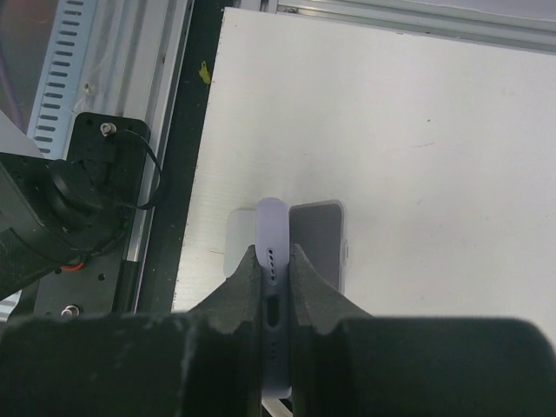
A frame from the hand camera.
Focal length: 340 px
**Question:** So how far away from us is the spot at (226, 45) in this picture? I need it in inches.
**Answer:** Somewhere near 13.5 inches.

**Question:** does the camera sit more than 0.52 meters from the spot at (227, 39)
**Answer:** No.

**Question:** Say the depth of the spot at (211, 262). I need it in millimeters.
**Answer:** 318 millimeters, roughly.

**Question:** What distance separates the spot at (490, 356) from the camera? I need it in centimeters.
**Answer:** Estimated at 3.1 centimeters.

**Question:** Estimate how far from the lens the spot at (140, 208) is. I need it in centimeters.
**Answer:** About 30.6 centimeters.

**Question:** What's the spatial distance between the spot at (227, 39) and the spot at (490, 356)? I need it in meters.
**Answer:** Looks like 0.372 meters.

